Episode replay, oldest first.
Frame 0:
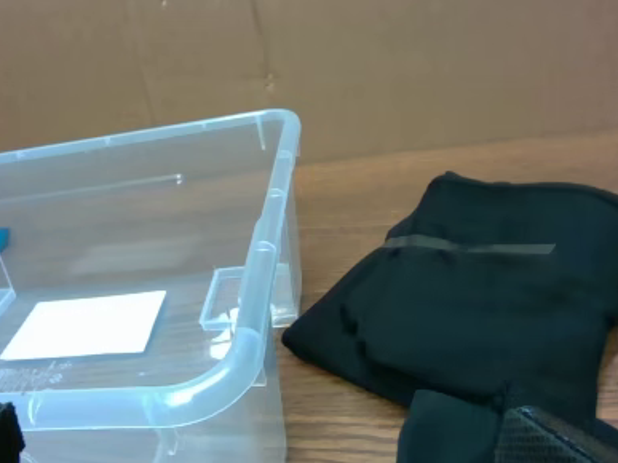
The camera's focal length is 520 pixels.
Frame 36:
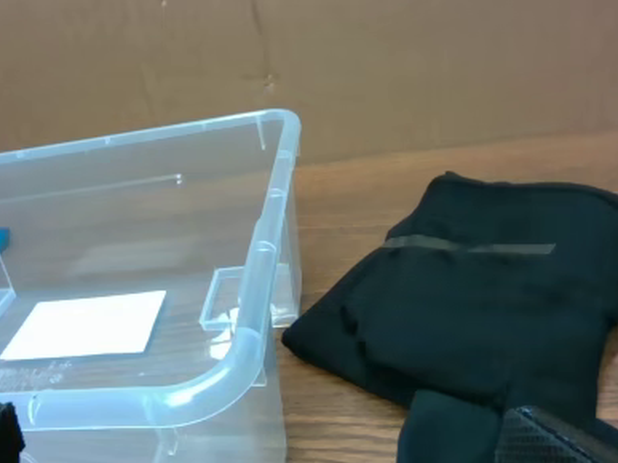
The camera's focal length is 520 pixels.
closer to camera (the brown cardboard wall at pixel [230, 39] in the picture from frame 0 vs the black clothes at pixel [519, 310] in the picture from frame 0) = The black clothes
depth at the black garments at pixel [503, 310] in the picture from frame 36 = 30.0 centimetres
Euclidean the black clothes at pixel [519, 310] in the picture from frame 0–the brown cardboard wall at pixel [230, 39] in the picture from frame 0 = 43.0 centimetres
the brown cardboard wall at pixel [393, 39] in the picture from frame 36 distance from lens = 56.5 centimetres
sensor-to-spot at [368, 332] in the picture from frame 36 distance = 30.5 centimetres
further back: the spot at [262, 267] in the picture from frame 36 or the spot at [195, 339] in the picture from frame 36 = The spot at [195, 339] in the picture from frame 36
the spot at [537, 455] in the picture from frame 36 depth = 8.7 centimetres
